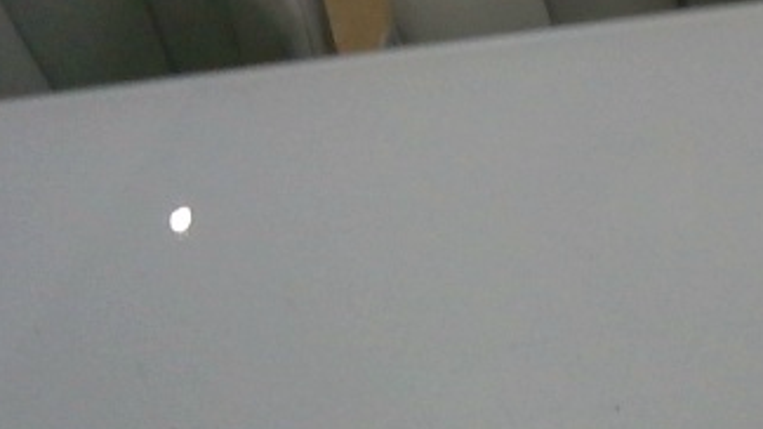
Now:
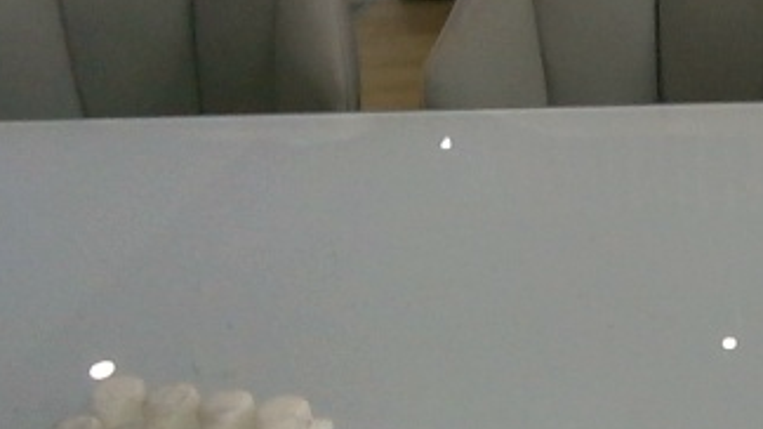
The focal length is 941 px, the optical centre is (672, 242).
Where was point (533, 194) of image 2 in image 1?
[522, 174]
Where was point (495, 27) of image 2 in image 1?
out of view
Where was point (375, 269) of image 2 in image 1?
[341, 316]
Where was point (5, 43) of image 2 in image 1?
out of view
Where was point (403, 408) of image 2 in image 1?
out of view
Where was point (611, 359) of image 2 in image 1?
out of view
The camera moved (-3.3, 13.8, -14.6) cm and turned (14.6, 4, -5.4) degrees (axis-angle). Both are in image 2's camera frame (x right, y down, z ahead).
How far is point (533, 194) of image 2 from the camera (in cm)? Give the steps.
Match in image 1: (522, 174)
Lens distortion: small
Corrected for the turn = (522, 174) rotated by (-14.6, -4, 5.4) degrees = (447, 399)
Disparity in y = 399 − 194 = 205 px
Pixels from centre = 399 − 242 = 157 px
Depth = (focal length × move down − pixels from centre × move ahead) / disparity = (941 × 13.8 − 157 × (-14.6)) / 205 = (12985.8 − (-2292.2)) / 205 = 15278 / 205 = 74.5 cm
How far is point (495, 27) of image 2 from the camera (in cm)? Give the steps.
Match in image 1: out of view, so can't triangulate
Depth by eye ≈ 98.5 cm
